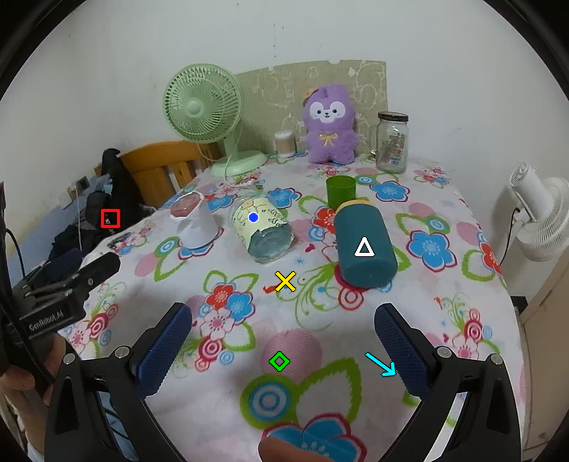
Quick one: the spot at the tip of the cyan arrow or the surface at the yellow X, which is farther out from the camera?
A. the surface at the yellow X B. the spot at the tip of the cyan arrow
A

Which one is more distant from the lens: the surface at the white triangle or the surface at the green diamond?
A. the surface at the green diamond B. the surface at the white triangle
B

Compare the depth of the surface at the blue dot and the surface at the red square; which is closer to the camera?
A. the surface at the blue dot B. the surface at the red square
A

